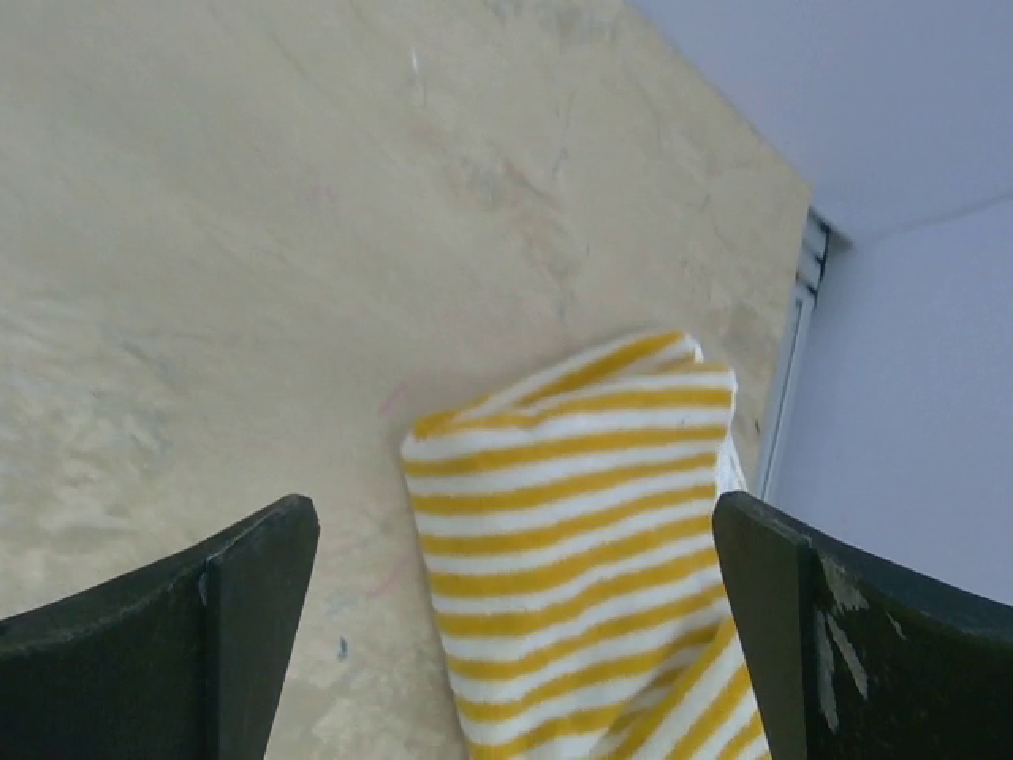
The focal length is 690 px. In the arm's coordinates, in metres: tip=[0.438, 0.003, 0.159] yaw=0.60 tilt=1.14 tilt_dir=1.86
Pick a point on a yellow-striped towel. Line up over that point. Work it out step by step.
Yellow-striped towel: pixel (564, 474)
Going straight down, the gripper lands at: (309, 529)
Error right in the image ≈ 0.082 m
Error up in the image ≈ 0.021 m
Image right, in the arm's axes = (cos(yaw), sin(yaw)) = (cos(0.60), sin(0.60)) = (0.825, 0.565)
Image up, in the arm's axes = (-sin(yaw), cos(yaw)) = (-0.565, 0.825)
Move = error right * image right + error up * image up = 0.082 * (0.825, 0.565) + 0.021 * (-0.565, 0.825) = (0.056, 0.064) m
Target = tip + move = (0.438, 0.003) + (0.056, 0.064) = (0.494, 0.067) m
Length of the move = sqrt(0.056^2 + 0.064^2) = 0.085 m
Already lined up (within 0.02 m)? 0.085 >= 0.02, so no
